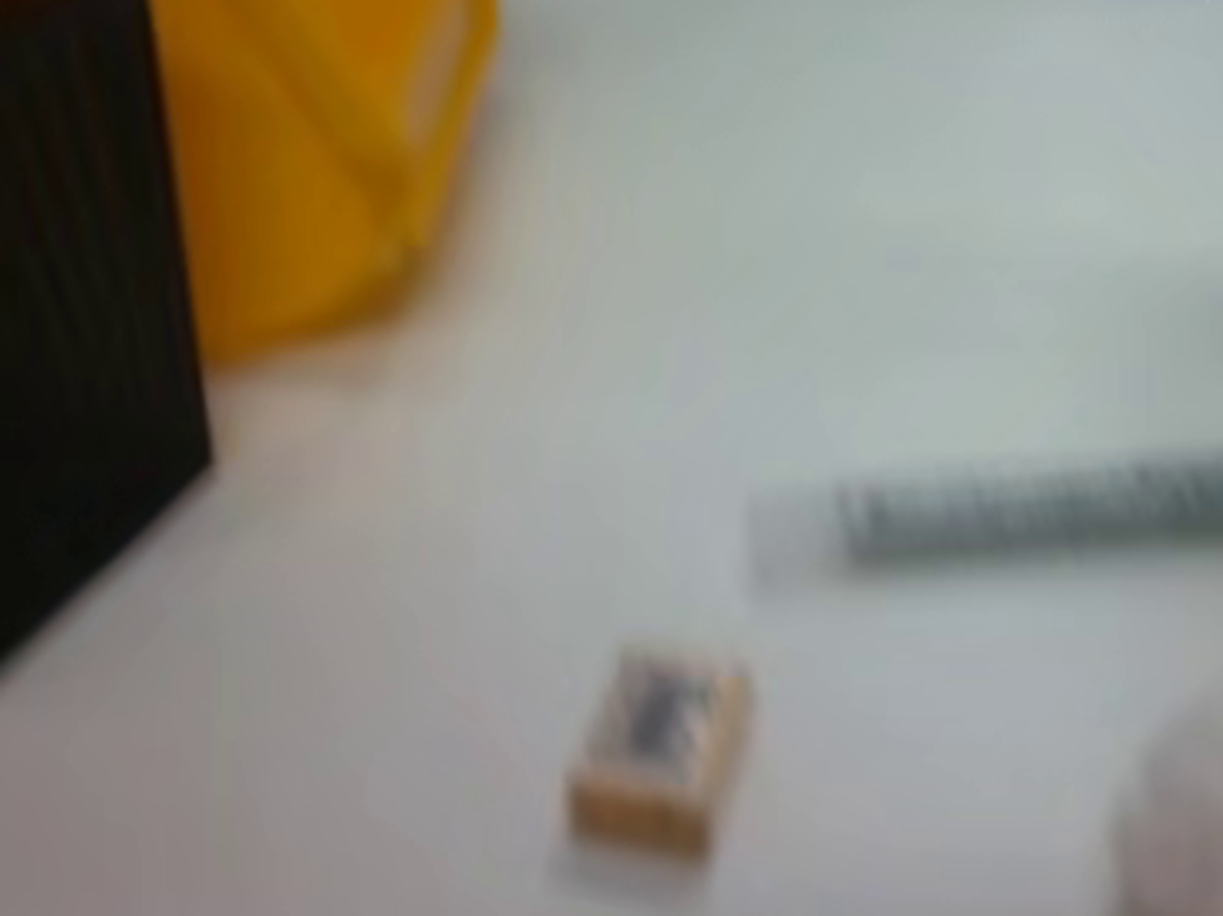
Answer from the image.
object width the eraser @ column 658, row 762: 2.2 cm
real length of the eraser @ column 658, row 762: 3.3 cm
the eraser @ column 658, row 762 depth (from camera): 31.4 cm
